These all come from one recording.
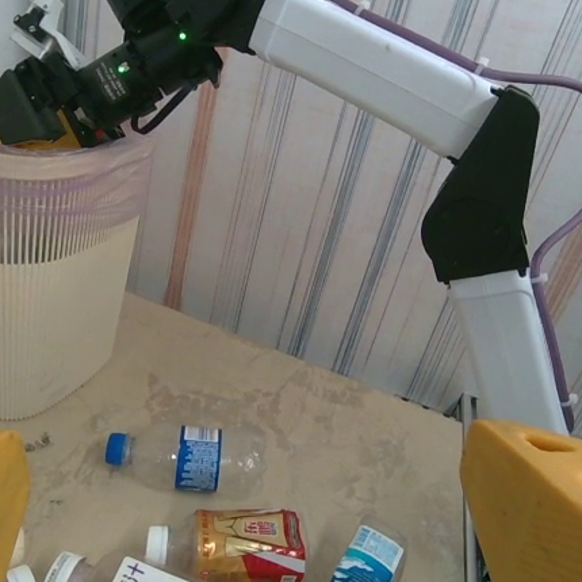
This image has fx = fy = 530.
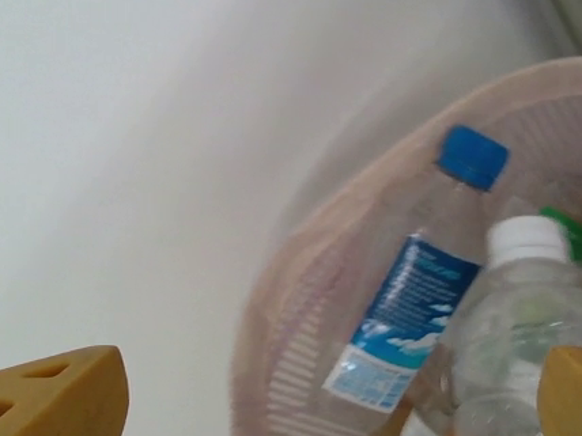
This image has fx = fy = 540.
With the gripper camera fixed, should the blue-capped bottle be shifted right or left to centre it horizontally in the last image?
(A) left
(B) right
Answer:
(A)
